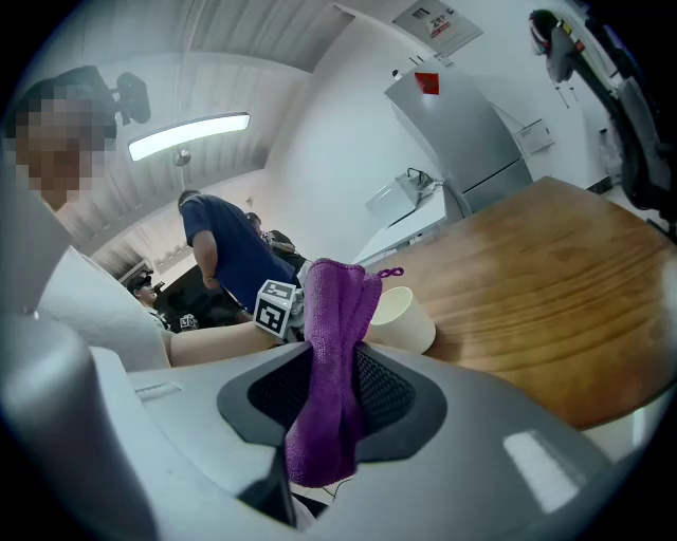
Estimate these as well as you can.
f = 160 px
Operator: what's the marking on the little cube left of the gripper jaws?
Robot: black and white square fiducial-style markers
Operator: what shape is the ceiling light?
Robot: It's a long, narrow strip.
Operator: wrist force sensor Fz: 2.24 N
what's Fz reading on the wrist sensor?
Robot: 2.24 N
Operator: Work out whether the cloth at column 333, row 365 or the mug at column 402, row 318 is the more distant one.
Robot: the mug
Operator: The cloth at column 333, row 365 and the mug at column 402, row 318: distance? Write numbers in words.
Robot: fifteen centimetres
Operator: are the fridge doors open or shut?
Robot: shut
